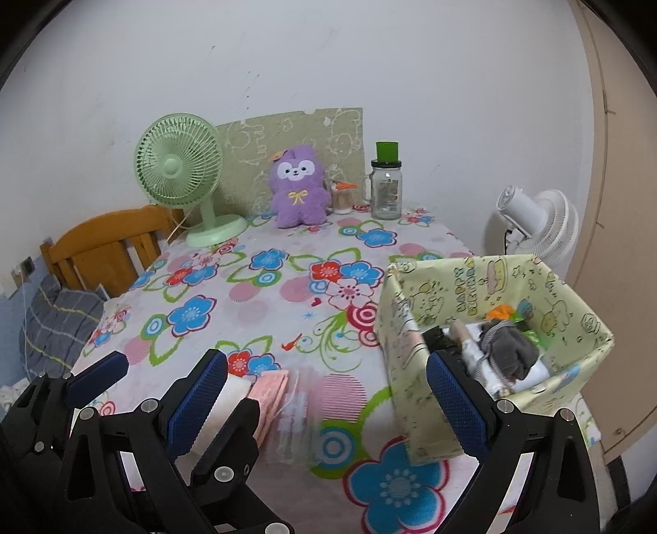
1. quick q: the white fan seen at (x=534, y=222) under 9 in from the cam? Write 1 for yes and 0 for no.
0
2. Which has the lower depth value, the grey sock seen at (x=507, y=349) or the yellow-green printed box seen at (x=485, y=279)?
It looks like the grey sock is nearer.
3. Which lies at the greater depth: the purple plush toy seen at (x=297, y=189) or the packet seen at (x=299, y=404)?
The farther one is the purple plush toy.
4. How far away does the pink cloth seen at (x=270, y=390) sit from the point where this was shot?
213 mm, roughly.
